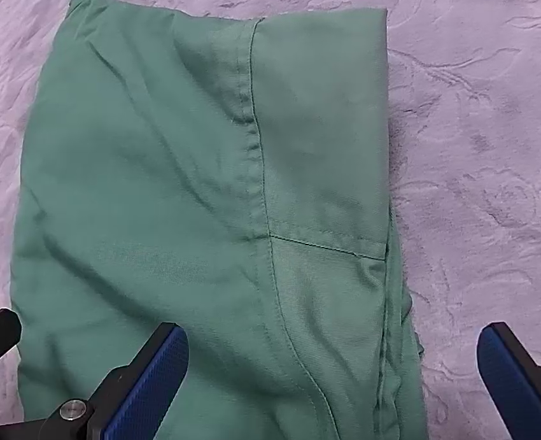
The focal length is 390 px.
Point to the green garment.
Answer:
(214, 234)

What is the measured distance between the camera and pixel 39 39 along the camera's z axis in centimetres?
32.7

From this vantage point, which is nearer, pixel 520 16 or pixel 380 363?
pixel 380 363

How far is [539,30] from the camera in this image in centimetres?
21.0

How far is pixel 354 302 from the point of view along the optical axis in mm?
190

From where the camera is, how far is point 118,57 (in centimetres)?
24.8

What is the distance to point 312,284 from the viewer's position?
19.8cm

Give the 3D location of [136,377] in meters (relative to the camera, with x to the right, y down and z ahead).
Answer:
(-0.037, 0.042, 0.096)

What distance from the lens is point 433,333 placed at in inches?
7.99

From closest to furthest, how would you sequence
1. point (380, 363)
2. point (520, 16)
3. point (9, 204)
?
point (380, 363), point (520, 16), point (9, 204)

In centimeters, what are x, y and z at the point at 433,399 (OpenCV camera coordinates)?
(8.9, 10.3, 19.4)

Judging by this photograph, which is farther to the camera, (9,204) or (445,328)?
(9,204)

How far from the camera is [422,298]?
0.210 m

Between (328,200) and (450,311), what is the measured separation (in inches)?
3.71

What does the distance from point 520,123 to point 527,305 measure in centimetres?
11.5

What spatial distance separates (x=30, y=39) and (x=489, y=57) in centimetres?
43.2

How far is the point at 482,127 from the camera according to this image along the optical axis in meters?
0.215

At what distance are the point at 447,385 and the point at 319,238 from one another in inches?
4.42
